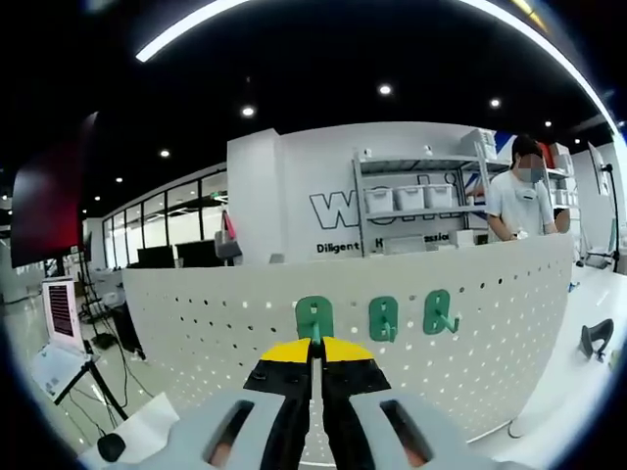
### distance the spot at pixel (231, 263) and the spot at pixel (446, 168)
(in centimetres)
305.9 centimetres

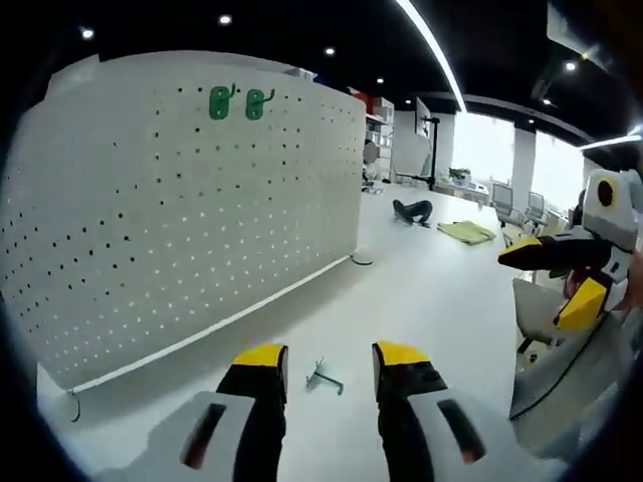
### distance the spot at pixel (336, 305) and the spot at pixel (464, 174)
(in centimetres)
390.7 centimetres

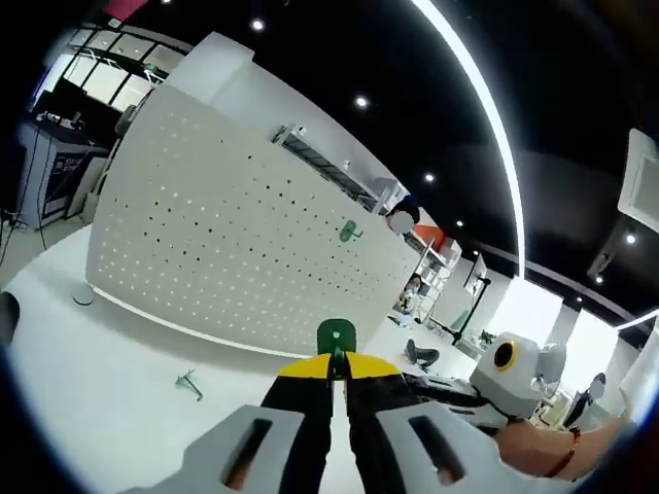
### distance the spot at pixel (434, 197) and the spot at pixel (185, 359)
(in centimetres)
435.6 centimetres

